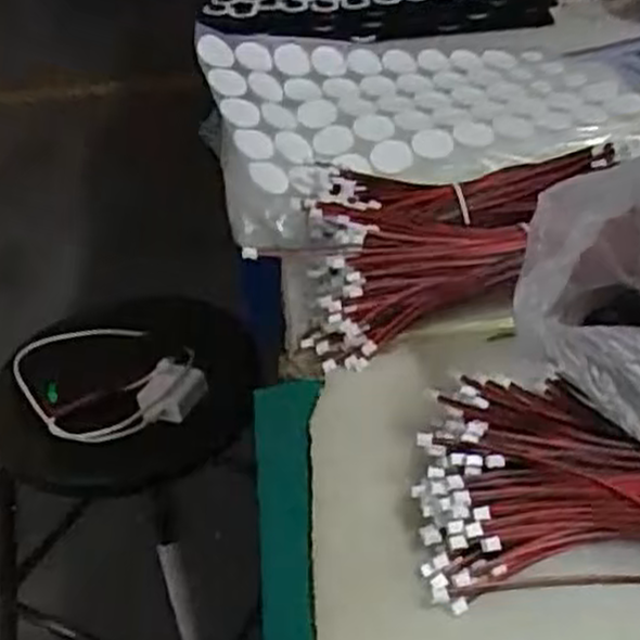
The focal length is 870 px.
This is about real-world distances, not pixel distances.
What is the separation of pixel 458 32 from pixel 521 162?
342mm

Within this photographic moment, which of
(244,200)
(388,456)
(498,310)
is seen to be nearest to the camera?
(388,456)

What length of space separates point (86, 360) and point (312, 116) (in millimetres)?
550

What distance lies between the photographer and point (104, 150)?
5.393 feet

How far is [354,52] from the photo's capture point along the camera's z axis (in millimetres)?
652

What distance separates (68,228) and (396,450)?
4.647 ft

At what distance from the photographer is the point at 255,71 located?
0.623m

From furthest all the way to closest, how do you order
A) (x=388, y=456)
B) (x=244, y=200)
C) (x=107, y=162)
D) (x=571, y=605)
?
(x=107, y=162) > (x=244, y=200) > (x=388, y=456) > (x=571, y=605)

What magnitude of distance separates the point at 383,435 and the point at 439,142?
24.1cm

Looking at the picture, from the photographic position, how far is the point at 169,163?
1.690m

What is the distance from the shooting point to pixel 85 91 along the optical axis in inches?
64.59

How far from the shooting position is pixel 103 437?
91.5cm

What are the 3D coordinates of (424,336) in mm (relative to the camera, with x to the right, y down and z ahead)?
(60, 9, 495)

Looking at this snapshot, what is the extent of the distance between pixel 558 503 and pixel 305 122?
13.50 inches

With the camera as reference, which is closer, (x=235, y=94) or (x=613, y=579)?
(x=613, y=579)

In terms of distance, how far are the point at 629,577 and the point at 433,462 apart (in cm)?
9.3

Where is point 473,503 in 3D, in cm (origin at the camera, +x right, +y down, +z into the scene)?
(6.5, 7.7, 36.7)

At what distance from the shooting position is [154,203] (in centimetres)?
165.3

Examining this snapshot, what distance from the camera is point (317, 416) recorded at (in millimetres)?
451

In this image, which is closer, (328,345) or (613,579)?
(613,579)

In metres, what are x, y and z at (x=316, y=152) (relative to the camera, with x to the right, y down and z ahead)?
(-0.003, -0.116, 0.596)

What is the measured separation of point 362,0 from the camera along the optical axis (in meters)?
0.858

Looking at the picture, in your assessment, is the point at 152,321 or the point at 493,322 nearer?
the point at 493,322
